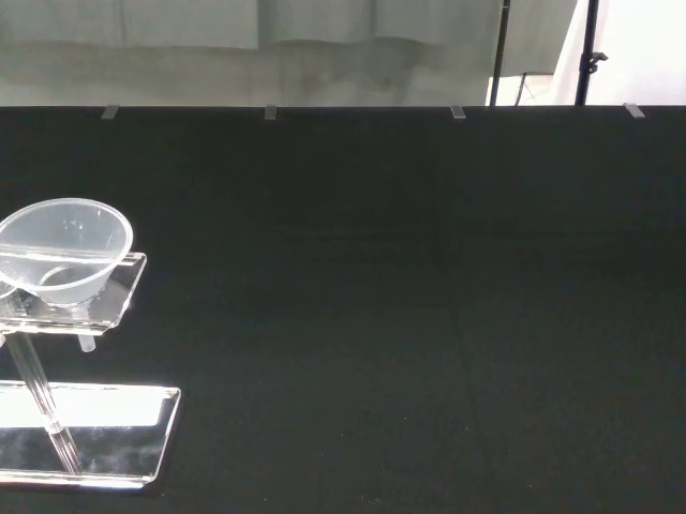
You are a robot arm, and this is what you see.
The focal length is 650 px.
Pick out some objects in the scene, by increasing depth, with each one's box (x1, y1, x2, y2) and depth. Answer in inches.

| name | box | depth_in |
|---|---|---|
| clear plastic bowl | [0, 198, 133, 306] | 18.5 |
| clear acrylic stand | [0, 253, 180, 488] | 22.4 |
| gray curtain | [0, 0, 566, 105] | 50.6 |

